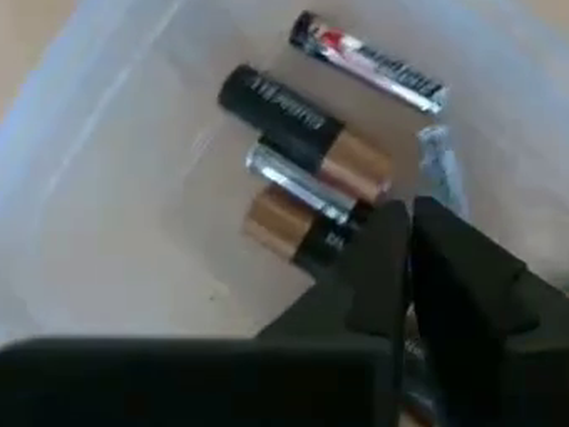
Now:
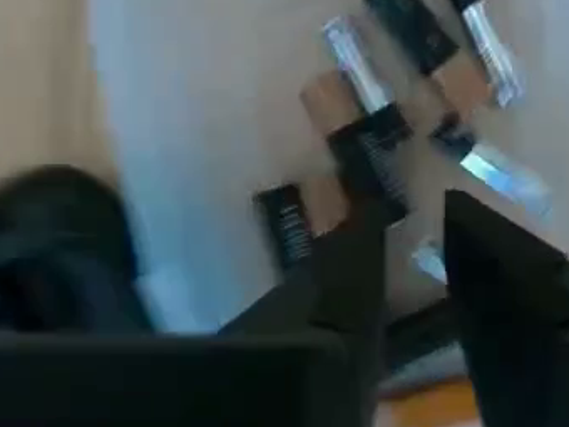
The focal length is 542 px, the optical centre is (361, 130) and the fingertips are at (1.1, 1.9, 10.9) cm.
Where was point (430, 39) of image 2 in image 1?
[308, 119]
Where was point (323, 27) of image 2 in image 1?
[247, 160]
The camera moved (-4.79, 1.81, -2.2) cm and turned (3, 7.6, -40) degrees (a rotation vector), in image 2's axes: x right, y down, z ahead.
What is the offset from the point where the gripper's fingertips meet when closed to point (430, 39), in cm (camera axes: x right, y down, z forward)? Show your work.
In image 1: (308, 119)
Lens distortion: small
With the camera's turn undone = (308, 119) rotated by (-3, -7.6, 40) degrees = (250, 89)
Parallax in x = 250 - 430 = -180 px
Pixels from centre = 250 - 361 = -111 px
Depth = (focal length * move right - pixels from centre * move ahead) / parallax = (542 * (-4.79) - (-111) * (-2.2)) / (-180) = (-2596.18 - 244.2) / (-180) = -2840.38 / (-180) = 15.8 cm
Right of the camera = (x - centre x) * depth / focal length = (430 - 361) * 15.8 / 542 = 2.0 cm
Down from the camera = (y - centre y) * depth / focal length = (39 - 130) * 15.8 / 542 = -2.7 cm
Offset = (right, down, depth) - fingertips = (2.0, -2.7, 15.8) - (1.1, 1.9, 10.9) = (0.9, -4.6, 4.9) cm
Between the fingers? no
